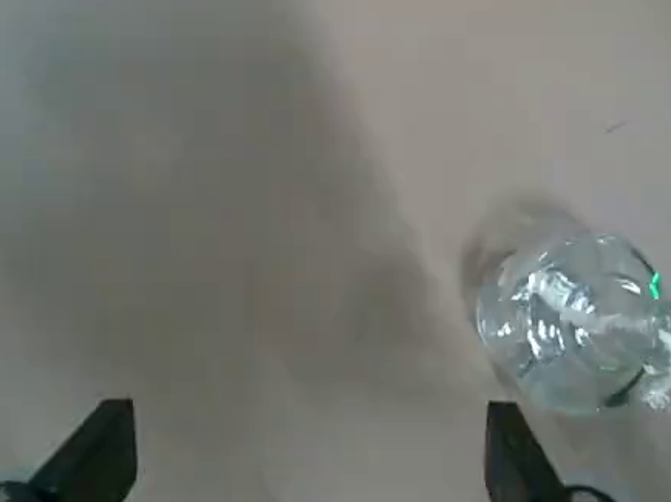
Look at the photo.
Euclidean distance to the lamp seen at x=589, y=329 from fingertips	5.6 in
